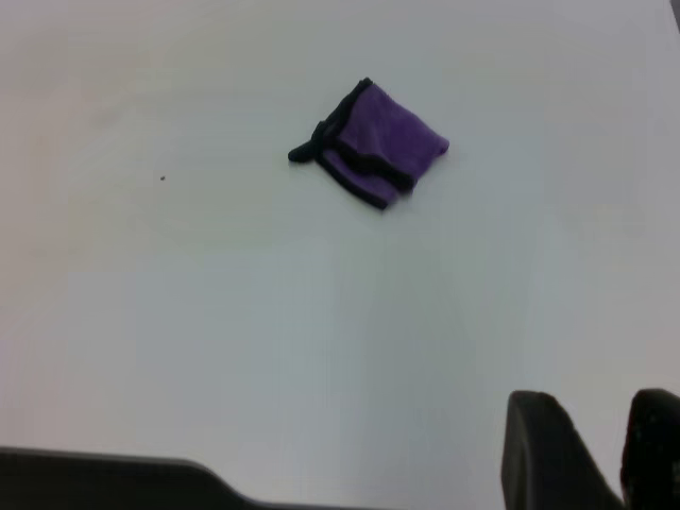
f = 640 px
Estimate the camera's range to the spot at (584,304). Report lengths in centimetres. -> 52.2
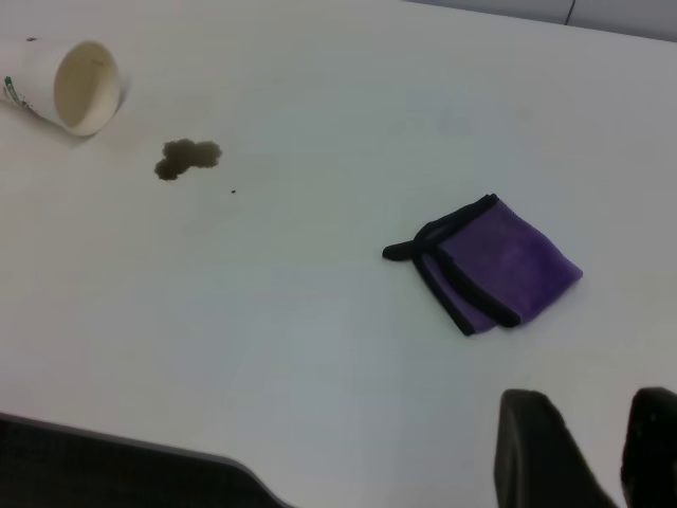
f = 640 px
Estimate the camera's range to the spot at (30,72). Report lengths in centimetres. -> 59.5
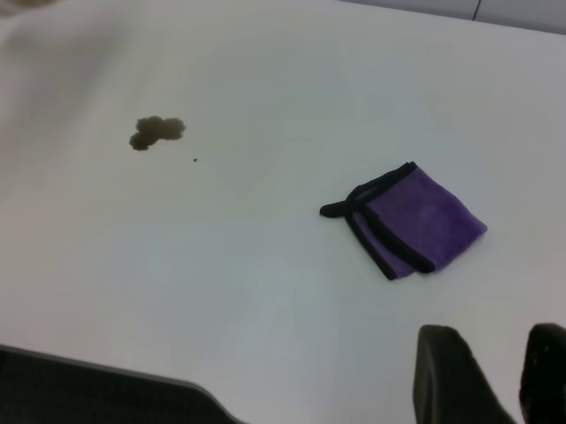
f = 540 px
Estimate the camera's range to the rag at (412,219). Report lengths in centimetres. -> 54.9
